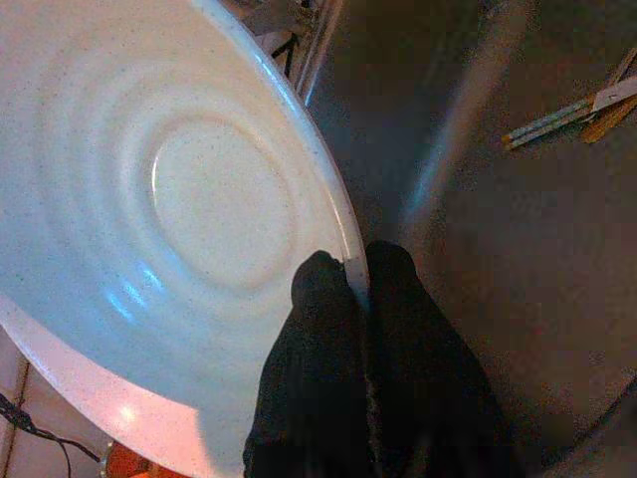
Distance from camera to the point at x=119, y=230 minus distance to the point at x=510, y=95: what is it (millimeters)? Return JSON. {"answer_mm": -211}
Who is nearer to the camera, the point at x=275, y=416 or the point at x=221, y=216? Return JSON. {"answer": "point at x=275, y=416"}
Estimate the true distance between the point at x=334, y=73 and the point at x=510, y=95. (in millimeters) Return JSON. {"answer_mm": 168}
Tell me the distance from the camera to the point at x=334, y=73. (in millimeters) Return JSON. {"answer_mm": 383}
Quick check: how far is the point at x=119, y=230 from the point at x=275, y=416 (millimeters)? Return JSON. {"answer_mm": 135}
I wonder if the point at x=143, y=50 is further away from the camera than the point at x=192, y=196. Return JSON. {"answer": false}
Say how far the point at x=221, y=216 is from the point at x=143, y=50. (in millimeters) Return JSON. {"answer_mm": 58}
